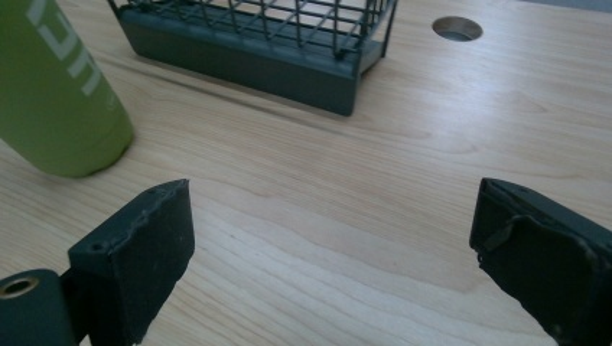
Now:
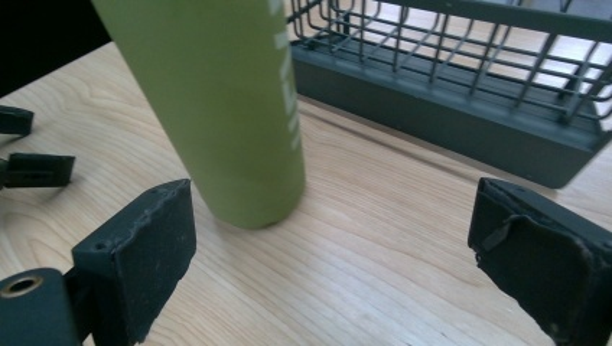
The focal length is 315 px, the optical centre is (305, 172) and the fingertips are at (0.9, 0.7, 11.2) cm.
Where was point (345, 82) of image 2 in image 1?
[175, 41]
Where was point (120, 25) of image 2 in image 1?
out of view
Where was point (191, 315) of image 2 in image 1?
[9, 256]
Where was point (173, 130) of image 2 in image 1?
out of view
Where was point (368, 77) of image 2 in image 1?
[192, 33]
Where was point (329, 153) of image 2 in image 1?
[165, 107]
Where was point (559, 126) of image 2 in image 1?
[335, 61]
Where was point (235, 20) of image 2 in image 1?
out of view
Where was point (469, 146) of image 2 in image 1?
[282, 87]
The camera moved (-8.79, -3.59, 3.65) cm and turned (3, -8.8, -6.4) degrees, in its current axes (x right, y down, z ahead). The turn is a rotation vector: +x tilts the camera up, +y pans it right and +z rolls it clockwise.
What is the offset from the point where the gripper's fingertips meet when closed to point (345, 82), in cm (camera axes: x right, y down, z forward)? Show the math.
Match in image 1: (175, 41)
Lens distortion: small
Corrected for the turn = (175, 41) rotated by (-3, 8.8, 6.4) degrees = (244, 55)
Shift in x = 244 - 345 = -101 px
Pixels from centre = 244 - 305 = -61 px
Depth = (focal length × move right - pixels from centre × move ahead) / shift = (315 × (-8.79) - (-61) × 3.65) / (-101) = (-2768.85 - (-222.65)) / (-101) = -2546.2 / (-101) = 25.2 cm
Right of the camera = (x - centre x) × depth / focal length = (345 - 305) × 25.2 / 315 = 3.2 cm
Down from the camera = (y - centre y) × depth / focal length = (82 - 172) × 25.2 / 315 = -7.2 cm
From the fingertips = (right, down, depth) - fingertips = (3.2, -7.2, 25.2) - (0.9, 0.7, 11.2) = (2.3, -7.9, 14.0) cm
Between the fingers? no
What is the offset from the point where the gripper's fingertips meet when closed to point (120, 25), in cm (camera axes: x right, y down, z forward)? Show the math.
Match in image 1: out of view, so can't triangulate
Estimated depth ≈ 10.4 cm
Right of the camera = (x - centre x) × depth / focal length = (120 - 305) × 10.4 / 315 = -6.1 cm
Down from the camera = (y - centre y) × depth / focal length = (25 - 172) × 10.4 / 315 = -4.9 cm
From the fingertips = (right, down, depth) - fingertips = (-6.1, -4.9, 10.4) - (0.9, 0.7, 11.2) = (-7.0, -5.6, -0.8) cm
Between the fingers? no
